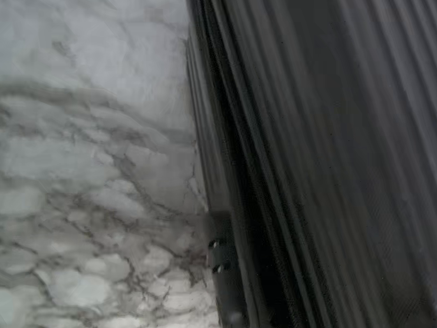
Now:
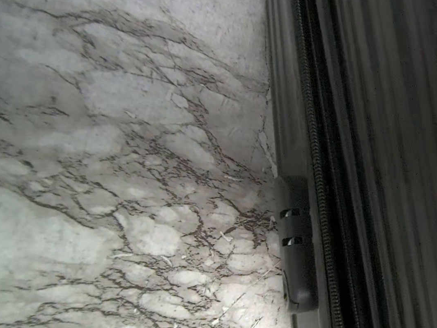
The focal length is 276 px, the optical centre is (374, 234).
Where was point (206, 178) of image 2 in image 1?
[136, 226]
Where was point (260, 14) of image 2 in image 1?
[183, 76]
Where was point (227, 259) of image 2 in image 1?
[162, 301]
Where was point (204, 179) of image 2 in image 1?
[133, 227]
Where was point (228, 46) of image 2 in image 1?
[152, 105]
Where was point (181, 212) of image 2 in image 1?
[110, 261]
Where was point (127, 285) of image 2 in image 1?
out of view
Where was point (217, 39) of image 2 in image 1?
[141, 100]
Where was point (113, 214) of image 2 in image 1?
[33, 271]
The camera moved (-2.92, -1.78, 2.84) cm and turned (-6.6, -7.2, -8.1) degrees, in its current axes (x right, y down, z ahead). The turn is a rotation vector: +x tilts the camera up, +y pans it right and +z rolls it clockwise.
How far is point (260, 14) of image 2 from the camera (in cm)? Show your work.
Same point in image 1: (183, 76)
Lens distortion: small, but non-square pixels can throw off triangulation
Depth by eye ≈ 25.4 cm
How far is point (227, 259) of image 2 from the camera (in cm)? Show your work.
Same point in image 1: (162, 301)
Lens distortion: small, but non-square pixels can throw off triangulation
Depth by eye ≈ 21.5 cm
